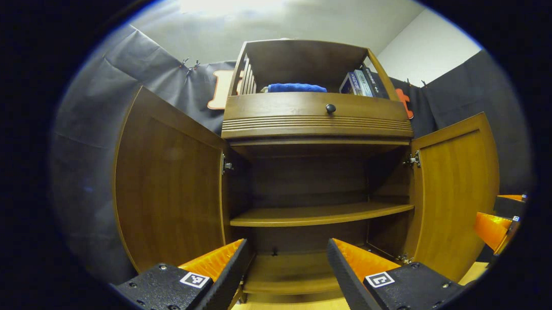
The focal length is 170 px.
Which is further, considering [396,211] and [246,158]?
[246,158]

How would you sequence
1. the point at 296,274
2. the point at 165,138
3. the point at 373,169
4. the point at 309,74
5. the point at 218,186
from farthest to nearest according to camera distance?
the point at 309,74, the point at 373,169, the point at 296,274, the point at 218,186, the point at 165,138

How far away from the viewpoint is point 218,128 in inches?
31.41

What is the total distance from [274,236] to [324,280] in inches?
13.33

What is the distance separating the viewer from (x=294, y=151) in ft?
1.734

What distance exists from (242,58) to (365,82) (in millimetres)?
516

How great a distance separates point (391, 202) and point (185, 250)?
620mm

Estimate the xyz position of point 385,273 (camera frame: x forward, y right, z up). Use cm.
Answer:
(5.1, 6.2, -7.6)

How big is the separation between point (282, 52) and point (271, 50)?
5.4cm

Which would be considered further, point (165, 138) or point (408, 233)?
point (408, 233)

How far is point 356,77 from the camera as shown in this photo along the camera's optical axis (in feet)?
1.888

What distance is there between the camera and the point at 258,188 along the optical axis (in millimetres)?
698

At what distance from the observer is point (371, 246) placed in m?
0.527

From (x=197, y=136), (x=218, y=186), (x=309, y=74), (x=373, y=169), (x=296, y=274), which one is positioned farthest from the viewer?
(x=309, y=74)

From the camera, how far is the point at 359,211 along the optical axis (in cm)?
38.0

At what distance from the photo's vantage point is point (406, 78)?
37.37 inches

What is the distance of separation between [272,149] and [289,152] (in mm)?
81

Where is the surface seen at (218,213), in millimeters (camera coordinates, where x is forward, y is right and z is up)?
(326, -132, -146)

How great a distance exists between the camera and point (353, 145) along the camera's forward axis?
0.413 meters

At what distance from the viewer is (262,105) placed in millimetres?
410

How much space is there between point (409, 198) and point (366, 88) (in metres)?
0.505

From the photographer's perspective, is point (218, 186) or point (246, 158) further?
point (246, 158)

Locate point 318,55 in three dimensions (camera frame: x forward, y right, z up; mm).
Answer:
(620, 188, 549)
